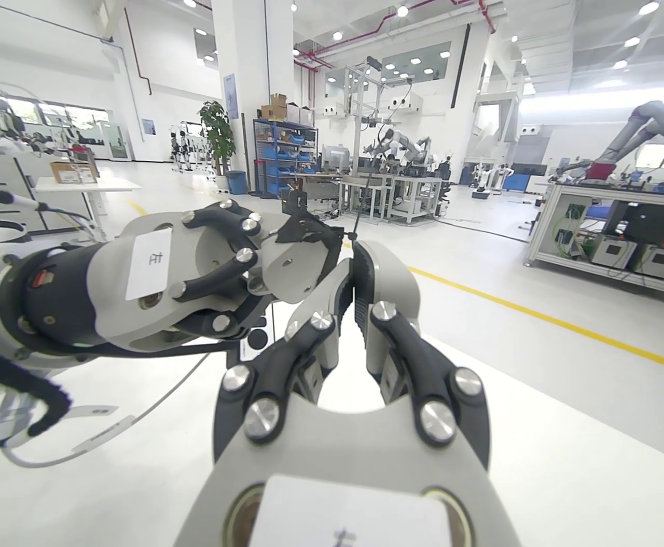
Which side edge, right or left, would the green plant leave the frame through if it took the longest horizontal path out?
right
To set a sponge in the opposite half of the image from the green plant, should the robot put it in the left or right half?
right
